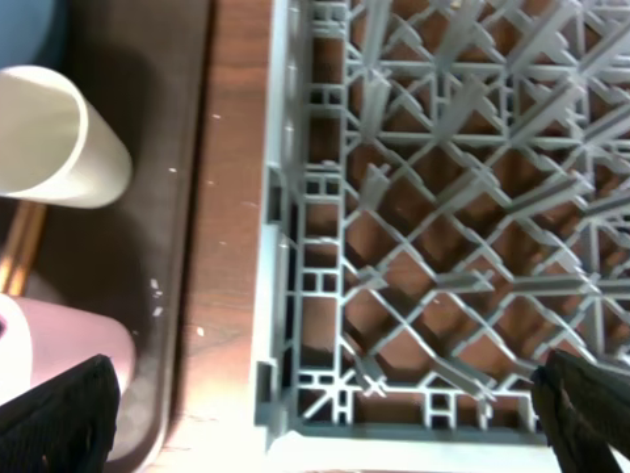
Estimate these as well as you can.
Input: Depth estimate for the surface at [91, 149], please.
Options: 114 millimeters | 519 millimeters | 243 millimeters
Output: 243 millimeters
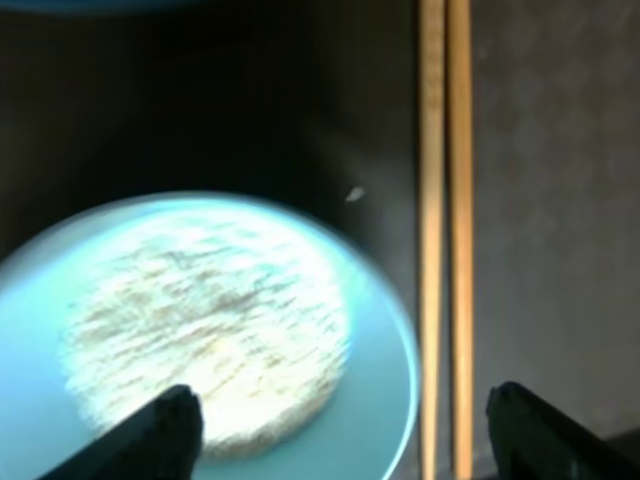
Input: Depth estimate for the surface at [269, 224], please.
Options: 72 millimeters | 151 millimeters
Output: 151 millimeters
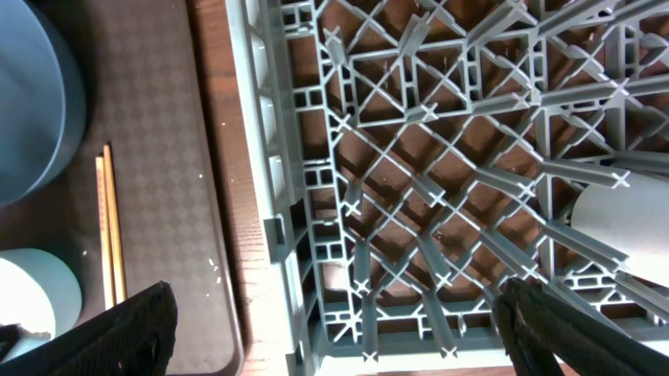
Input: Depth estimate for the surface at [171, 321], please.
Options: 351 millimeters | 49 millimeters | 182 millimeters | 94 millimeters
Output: 94 millimeters
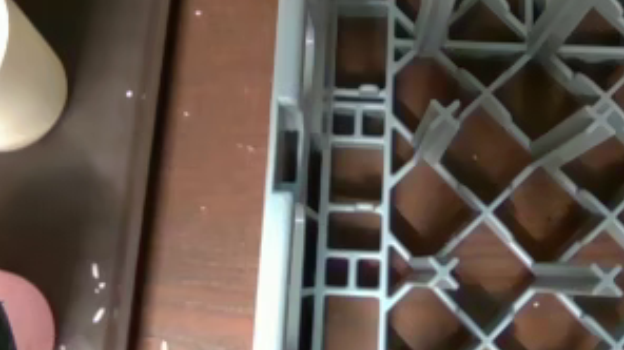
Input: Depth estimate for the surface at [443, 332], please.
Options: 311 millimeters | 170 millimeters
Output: 311 millimeters
